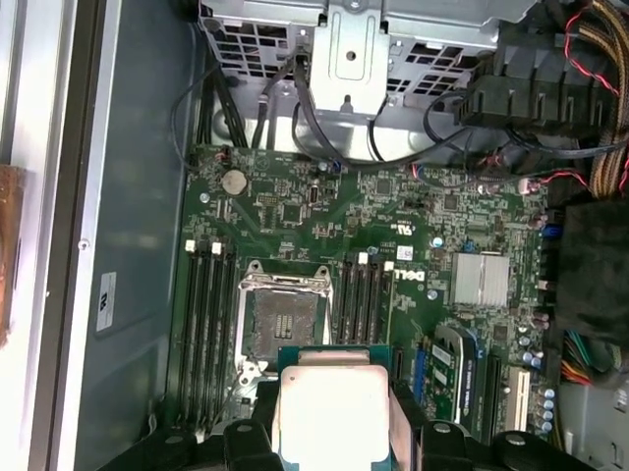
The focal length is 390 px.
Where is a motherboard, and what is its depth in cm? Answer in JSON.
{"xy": [305, 252], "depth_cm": 32.2}
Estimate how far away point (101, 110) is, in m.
0.169
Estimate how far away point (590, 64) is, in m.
0.254
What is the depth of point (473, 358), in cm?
25.7
